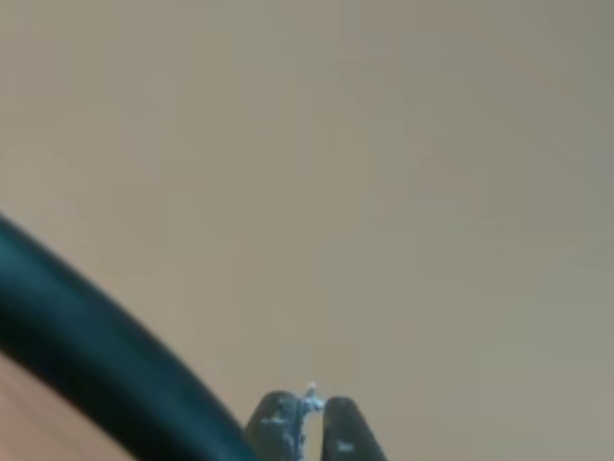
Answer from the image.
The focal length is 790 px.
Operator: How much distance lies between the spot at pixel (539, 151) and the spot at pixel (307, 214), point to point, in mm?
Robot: About 199 mm.
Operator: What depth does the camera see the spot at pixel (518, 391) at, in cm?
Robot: About 75 cm.
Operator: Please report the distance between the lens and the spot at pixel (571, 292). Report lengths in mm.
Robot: About 689 mm.
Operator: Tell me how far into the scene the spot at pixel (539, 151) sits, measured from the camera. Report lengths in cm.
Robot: About 62 cm.
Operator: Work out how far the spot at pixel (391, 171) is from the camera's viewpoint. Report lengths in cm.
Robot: About 65 cm.
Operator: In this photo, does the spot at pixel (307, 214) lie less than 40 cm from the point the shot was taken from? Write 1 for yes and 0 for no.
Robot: 0
